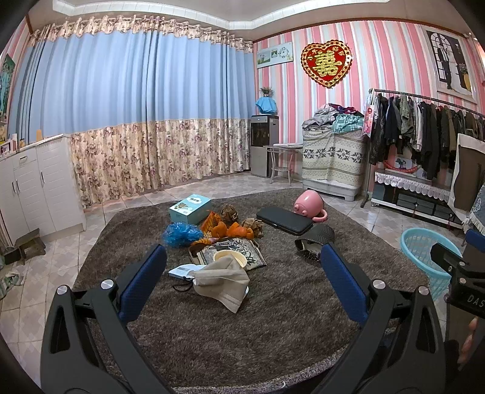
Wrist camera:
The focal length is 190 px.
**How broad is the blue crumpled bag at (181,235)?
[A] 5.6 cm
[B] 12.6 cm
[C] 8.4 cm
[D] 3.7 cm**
[A] 5.6 cm

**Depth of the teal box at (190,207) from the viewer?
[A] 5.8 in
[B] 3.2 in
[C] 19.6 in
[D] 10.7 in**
[C] 19.6 in

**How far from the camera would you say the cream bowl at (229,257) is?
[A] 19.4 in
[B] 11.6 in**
[B] 11.6 in

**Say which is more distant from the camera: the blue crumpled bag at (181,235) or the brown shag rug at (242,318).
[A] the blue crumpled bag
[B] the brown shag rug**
[A] the blue crumpled bag

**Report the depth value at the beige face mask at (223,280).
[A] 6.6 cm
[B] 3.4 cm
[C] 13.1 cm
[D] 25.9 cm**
[D] 25.9 cm

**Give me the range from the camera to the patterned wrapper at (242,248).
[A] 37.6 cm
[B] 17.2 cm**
[A] 37.6 cm

